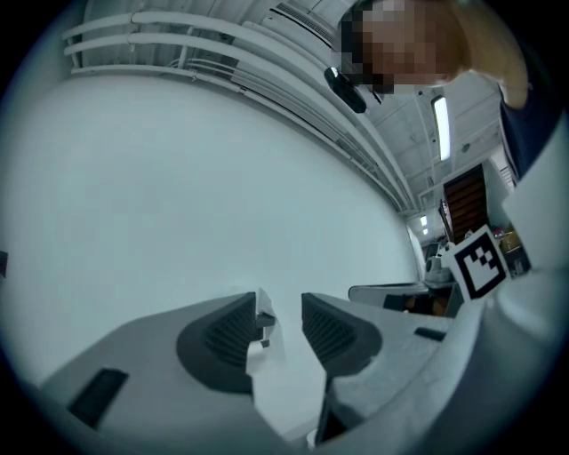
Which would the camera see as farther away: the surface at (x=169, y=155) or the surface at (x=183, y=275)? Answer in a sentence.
I'd go with the surface at (x=169, y=155).
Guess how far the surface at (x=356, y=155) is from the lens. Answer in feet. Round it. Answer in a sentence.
It's 5 ft away.
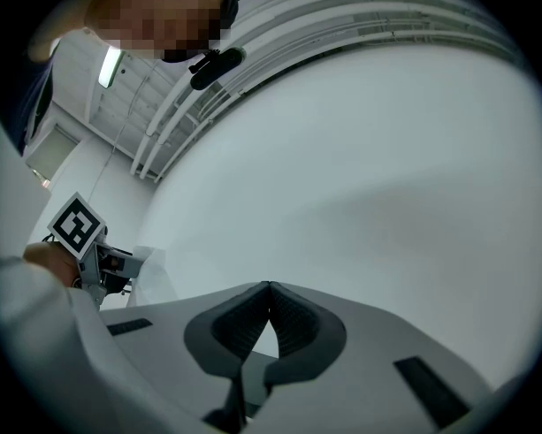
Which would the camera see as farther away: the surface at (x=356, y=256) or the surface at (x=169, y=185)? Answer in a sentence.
I'd go with the surface at (x=169, y=185).
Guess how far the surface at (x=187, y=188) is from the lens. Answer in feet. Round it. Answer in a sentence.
It's 2 ft away.
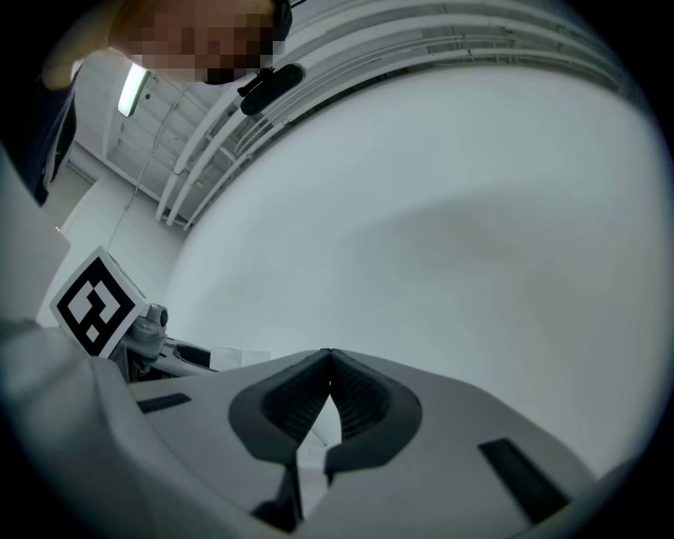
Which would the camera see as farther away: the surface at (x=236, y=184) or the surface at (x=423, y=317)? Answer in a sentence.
I'd go with the surface at (x=236, y=184).
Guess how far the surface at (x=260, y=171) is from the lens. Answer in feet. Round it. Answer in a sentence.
It's 2 ft away.
